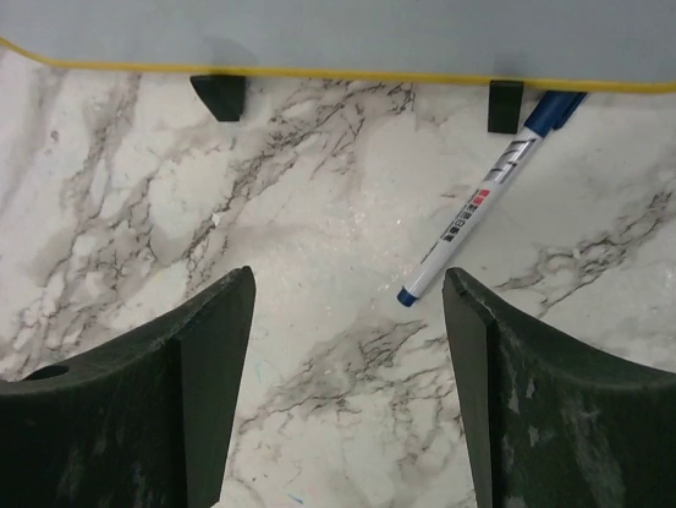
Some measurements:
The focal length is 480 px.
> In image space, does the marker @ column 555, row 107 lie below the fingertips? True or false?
False.
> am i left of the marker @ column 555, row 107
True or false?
True.
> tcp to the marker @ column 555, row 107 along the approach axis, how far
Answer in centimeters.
8.7 cm.
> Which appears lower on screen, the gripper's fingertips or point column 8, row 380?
Point column 8, row 380.
